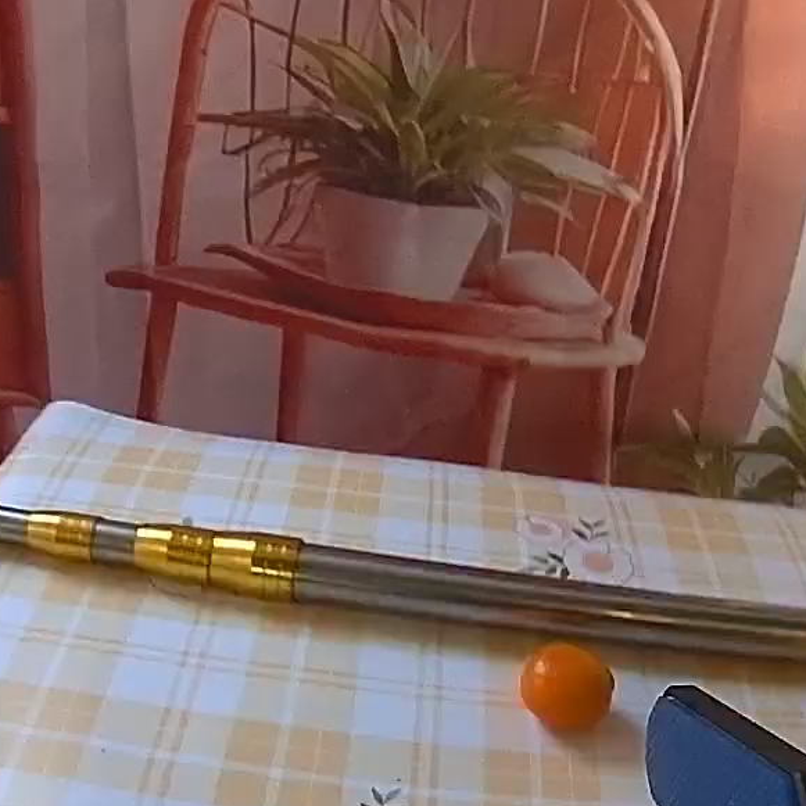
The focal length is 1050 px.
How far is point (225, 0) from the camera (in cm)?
75.6
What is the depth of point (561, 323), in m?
0.85
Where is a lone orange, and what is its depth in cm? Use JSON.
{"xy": [568, 684], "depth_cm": 41.6}
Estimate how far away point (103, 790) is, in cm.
38.7
